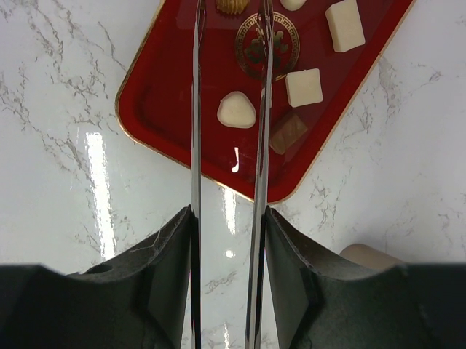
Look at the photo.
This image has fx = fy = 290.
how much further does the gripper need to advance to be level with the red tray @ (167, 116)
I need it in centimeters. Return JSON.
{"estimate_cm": 11.6}
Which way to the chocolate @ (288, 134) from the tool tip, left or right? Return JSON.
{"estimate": "right"}
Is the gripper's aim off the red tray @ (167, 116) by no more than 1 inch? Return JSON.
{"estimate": false}
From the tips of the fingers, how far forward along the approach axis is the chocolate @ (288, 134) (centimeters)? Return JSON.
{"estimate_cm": 10.3}
